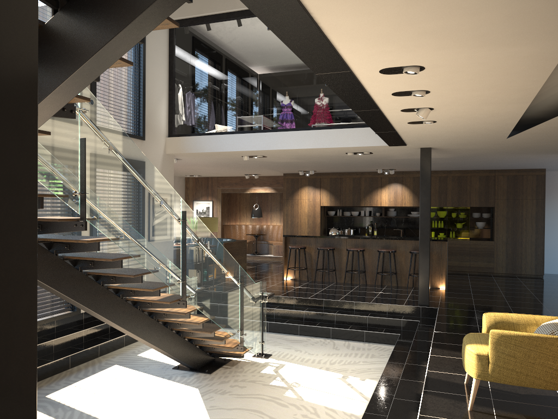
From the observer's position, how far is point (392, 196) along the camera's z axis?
521 inches

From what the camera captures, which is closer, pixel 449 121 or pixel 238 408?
pixel 238 408

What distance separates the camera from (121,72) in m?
8.56

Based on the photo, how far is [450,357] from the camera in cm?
532

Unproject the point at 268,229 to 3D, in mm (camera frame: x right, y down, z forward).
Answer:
(-366, 475, 16630)

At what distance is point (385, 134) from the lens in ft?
22.2

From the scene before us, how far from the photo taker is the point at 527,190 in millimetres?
12086

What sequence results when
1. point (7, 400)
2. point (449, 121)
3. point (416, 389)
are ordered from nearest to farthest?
point (7, 400) → point (416, 389) → point (449, 121)

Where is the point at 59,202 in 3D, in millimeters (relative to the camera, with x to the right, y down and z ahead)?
(-2229, -137, 4911)

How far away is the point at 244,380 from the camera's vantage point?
6.09 m

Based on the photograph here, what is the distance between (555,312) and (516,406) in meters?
4.49

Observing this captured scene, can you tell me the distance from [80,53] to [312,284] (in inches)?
353

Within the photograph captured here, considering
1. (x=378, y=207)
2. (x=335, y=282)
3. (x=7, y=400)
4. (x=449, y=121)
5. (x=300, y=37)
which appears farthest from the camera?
(x=378, y=207)

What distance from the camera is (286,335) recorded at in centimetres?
829

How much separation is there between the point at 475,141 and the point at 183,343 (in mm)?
5220

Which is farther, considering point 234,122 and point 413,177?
point 234,122

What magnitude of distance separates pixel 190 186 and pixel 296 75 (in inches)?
743

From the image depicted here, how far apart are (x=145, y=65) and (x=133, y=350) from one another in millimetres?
4998

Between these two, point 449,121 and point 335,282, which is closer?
point 449,121

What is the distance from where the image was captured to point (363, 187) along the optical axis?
13.5m

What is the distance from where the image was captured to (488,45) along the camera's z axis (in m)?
3.16

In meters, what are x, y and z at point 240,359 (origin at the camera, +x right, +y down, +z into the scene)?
(-0.56, 2.06, 6.96)

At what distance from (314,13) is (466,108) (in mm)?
3018
